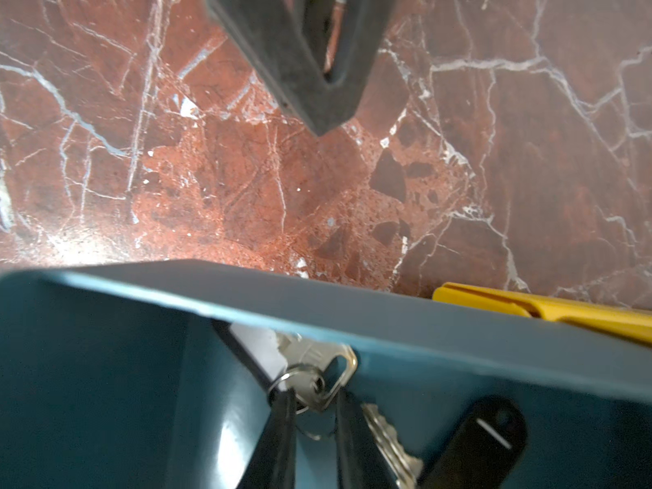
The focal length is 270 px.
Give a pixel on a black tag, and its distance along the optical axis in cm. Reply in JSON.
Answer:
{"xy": [478, 444], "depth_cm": 10.0}

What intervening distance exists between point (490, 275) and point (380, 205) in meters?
0.088

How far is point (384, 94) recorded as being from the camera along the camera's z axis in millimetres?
177

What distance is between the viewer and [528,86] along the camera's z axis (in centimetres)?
19.2

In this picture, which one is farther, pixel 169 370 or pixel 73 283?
pixel 169 370

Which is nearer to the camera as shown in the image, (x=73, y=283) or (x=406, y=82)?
(x=73, y=283)

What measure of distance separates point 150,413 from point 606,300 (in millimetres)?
280

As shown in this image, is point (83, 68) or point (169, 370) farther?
point (83, 68)

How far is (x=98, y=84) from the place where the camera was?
15.1 centimetres

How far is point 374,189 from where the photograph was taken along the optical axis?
176 millimetres

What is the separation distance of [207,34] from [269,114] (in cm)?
5.5

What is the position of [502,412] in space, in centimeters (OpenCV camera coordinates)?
(6.4, 5.7, 10.2)

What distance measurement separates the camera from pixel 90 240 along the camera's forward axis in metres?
0.151

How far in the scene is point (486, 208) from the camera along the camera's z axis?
188mm

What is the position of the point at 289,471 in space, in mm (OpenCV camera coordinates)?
(-10, 55, 71)

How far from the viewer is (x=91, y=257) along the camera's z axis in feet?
0.496

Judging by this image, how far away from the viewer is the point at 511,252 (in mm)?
192

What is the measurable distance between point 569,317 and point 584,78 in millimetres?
182
